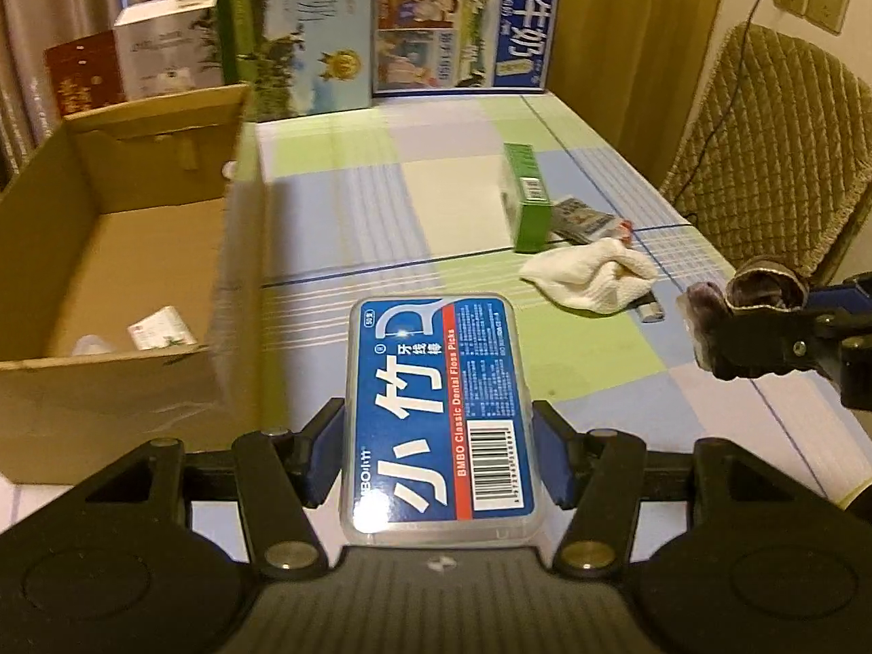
how wide would u say the white cloth is
5.8 centimeters

Which is nearer to the camera, would you say: the white cloth or the cardboard box near [123, 219]?
the white cloth

What is the distance between the white cloth near [598, 277] and the green box near [527, 204], measured point to point?
9.2 centimeters

